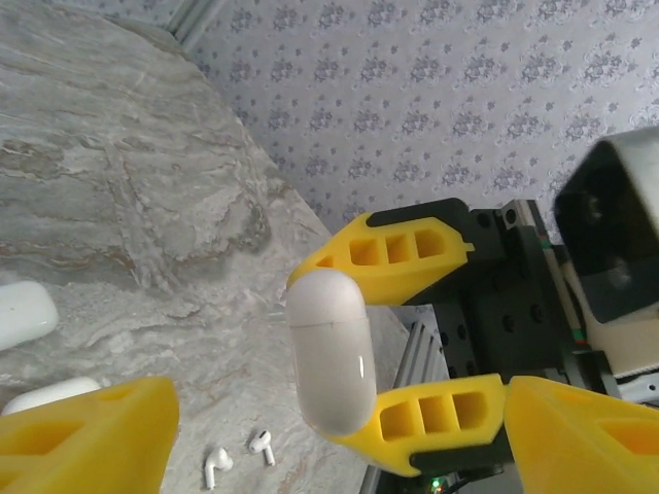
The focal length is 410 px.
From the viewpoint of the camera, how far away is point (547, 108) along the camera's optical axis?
634mm

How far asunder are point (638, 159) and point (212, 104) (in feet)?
2.281

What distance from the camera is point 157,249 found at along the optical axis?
0.428 metres

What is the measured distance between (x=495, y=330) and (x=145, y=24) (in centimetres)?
75.8

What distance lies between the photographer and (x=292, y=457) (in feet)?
1.340

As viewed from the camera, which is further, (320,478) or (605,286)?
(320,478)

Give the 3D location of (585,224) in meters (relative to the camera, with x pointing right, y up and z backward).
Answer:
(0.069, 0.006, -0.110)

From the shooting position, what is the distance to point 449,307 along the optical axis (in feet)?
0.610

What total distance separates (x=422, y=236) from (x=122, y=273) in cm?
33.1

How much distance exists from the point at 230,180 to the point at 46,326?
349mm

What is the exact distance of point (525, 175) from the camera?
2.213 ft

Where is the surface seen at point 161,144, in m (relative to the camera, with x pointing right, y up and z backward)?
(-0.227, 0.135, -0.527)

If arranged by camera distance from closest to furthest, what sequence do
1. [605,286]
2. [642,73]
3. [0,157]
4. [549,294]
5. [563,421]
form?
1. [563,421]
2. [605,286]
3. [549,294]
4. [0,157]
5. [642,73]

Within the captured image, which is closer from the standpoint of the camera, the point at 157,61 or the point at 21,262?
the point at 21,262

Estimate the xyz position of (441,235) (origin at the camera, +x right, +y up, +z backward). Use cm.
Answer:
(3.8, 0.4, -14.5)

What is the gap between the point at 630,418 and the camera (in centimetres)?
6.8

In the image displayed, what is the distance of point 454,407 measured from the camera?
0.417 feet

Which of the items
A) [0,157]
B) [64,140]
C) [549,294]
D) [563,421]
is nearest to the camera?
[563,421]

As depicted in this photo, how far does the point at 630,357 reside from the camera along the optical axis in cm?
12.9

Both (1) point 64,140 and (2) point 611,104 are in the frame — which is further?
(2) point 611,104

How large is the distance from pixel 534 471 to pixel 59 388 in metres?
0.304

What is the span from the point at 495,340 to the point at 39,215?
1.253 ft

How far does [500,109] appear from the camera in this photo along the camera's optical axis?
2.147 ft
